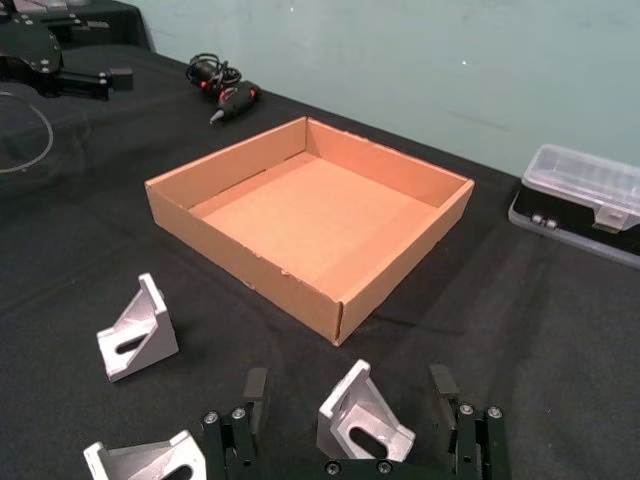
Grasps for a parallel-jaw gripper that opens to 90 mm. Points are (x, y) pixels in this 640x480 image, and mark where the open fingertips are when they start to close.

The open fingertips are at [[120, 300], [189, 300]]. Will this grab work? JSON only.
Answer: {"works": false, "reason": "slips"}

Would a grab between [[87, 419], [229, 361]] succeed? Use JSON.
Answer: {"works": false, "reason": "misses"}

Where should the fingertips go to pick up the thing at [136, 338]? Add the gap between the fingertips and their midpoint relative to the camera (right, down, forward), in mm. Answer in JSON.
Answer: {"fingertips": [[120, 307], [179, 358]], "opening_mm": 59, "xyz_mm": [-104, 55, 239]}

